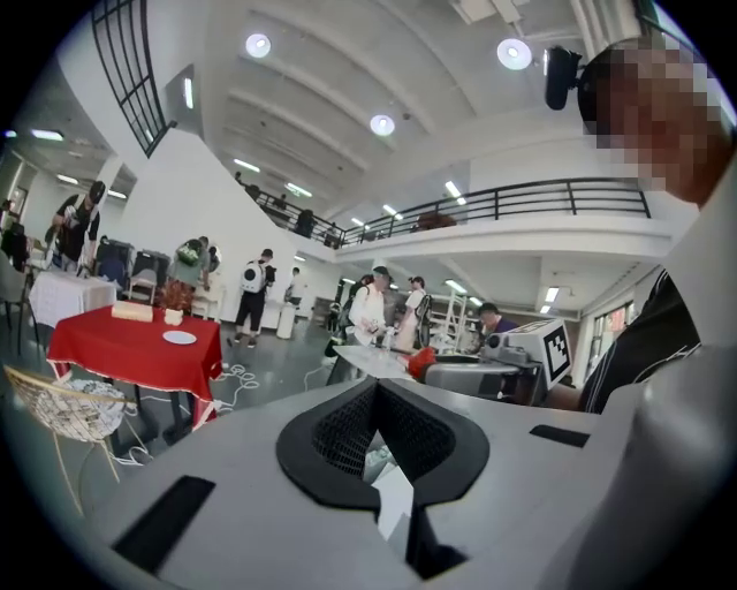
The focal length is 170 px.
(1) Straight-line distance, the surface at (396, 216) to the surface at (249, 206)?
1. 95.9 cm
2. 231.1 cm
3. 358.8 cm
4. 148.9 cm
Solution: 3
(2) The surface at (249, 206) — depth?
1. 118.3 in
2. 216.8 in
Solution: 1
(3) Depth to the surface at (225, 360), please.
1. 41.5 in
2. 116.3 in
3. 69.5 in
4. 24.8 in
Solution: 3
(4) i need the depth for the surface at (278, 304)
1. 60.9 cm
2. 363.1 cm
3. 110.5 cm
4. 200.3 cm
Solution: 2
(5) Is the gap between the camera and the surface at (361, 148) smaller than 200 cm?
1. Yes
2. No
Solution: 2
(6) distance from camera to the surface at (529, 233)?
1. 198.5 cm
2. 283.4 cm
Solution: 1
